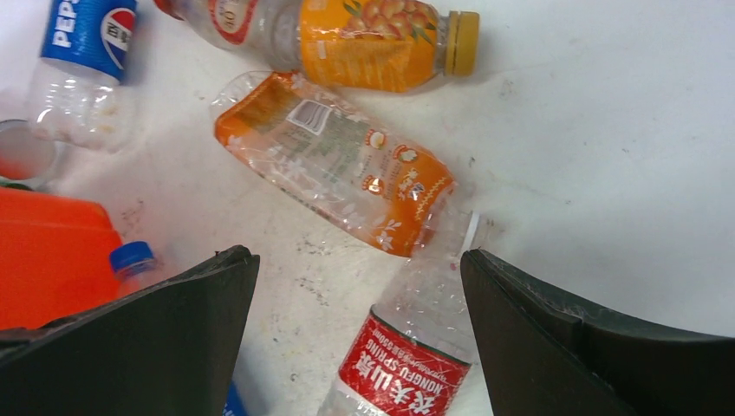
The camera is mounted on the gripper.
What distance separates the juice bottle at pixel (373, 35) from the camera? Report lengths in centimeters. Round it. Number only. 23
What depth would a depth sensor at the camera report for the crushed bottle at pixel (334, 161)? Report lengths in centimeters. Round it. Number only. 25
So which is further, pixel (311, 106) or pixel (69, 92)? pixel (69, 92)
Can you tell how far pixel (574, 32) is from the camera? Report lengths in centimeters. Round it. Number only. 25
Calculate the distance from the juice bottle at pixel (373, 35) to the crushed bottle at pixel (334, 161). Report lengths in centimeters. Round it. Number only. 8
